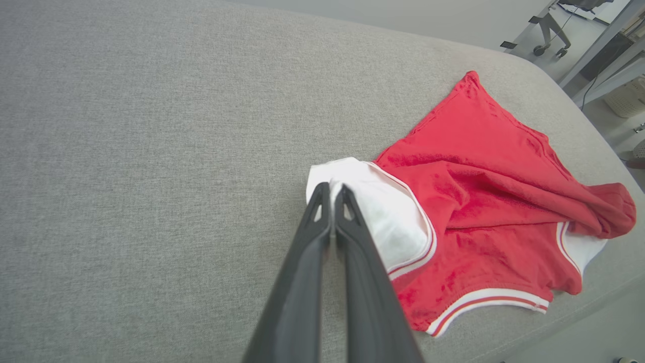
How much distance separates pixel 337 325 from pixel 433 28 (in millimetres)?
795

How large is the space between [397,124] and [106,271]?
0.295 m

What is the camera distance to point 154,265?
16.7cm

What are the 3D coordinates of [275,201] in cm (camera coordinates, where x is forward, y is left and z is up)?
(20.9, 3.9, -2.4)

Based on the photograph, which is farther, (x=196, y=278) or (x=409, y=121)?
(x=409, y=121)

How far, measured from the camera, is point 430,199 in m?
0.230

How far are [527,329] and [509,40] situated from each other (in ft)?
2.927

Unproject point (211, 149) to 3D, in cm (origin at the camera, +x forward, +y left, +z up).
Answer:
(21.4, 9.7, 2.1)

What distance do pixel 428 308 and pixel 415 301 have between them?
0.041ft

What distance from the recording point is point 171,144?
0.207m

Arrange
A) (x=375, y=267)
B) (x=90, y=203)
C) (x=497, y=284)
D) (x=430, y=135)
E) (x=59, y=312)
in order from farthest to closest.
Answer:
1. (x=430, y=135)
2. (x=497, y=284)
3. (x=90, y=203)
4. (x=59, y=312)
5. (x=375, y=267)

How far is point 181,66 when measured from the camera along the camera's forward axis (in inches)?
9.83

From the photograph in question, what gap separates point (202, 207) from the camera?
191 mm

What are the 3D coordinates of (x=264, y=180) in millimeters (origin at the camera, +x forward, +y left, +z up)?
(214, 50, -6)

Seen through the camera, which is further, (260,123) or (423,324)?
(260,123)

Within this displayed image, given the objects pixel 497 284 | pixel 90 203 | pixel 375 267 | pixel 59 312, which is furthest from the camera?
pixel 497 284

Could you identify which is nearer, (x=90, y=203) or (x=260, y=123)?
(x=90, y=203)

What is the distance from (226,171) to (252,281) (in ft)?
0.299

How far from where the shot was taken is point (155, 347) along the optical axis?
151 millimetres

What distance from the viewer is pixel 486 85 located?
1.337 feet

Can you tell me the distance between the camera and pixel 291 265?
2.61 inches

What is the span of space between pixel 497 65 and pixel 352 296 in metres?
0.585

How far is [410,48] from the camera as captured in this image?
40.7cm
